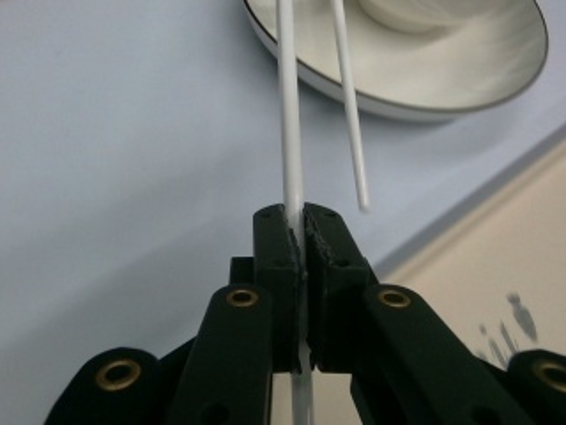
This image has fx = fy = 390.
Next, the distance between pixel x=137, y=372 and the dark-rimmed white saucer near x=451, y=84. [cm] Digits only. 23.3
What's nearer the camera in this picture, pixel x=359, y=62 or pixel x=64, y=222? pixel x=64, y=222
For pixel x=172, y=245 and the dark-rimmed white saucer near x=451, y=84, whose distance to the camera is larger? dark-rimmed white saucer near x=451, y=84
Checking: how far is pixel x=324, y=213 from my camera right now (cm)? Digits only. 10.3
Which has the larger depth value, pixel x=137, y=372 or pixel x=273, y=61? pixel x=273, y=61
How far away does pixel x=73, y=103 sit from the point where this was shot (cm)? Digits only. 18.8
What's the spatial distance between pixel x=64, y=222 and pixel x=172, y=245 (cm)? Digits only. 4.8
